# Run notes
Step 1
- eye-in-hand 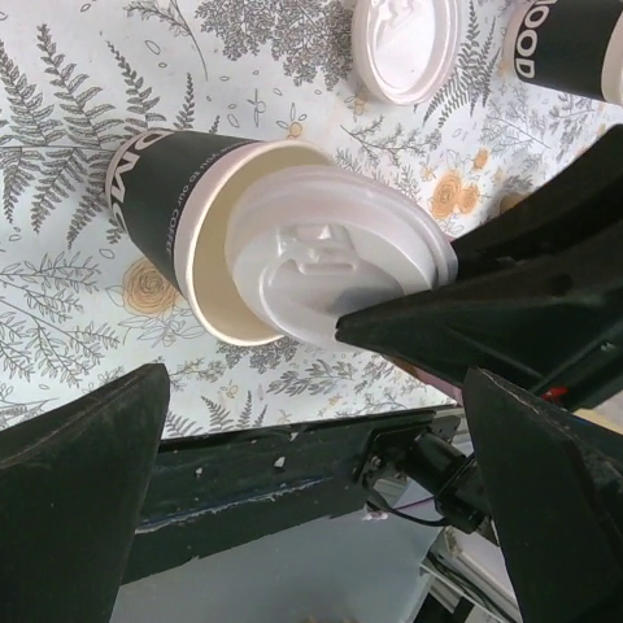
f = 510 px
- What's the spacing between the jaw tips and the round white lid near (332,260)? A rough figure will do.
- Approximately 51 mm
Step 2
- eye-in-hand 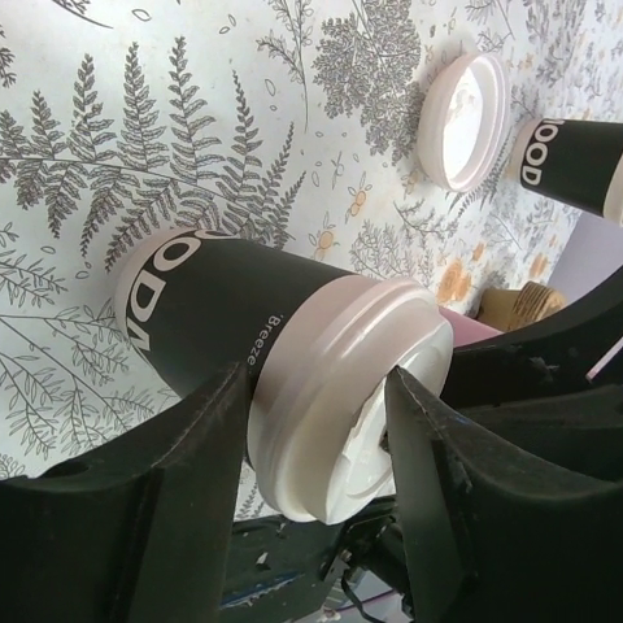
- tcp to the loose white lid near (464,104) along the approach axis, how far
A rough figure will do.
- Approximately 251 mm
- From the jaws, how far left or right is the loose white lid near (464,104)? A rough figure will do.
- 98 mm right
